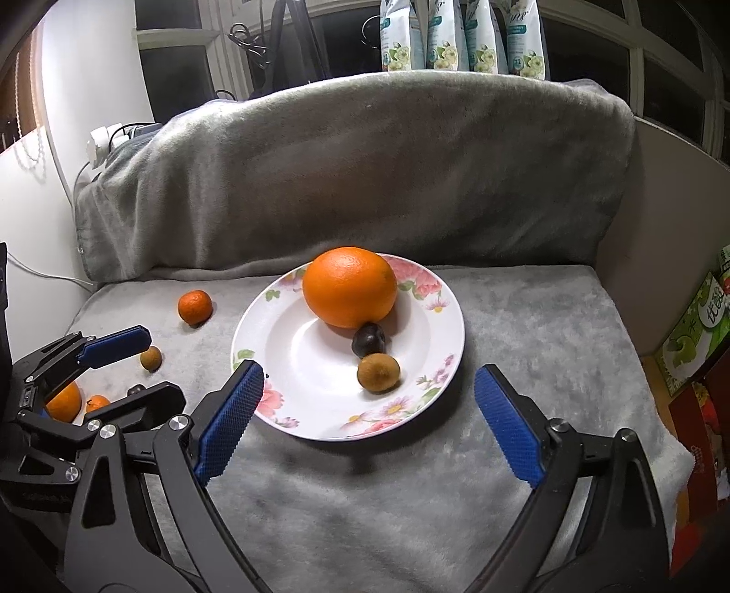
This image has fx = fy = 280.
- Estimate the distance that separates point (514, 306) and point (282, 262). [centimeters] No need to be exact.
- 25 centimeters
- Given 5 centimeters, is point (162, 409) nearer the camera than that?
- No.
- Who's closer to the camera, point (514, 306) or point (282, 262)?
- Pretty sure it's point (514, 306).
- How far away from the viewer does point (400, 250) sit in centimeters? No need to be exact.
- Point (400, 250) sits about 28 centimeters away.
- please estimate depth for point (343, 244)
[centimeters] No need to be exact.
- Around 29 centimeters.
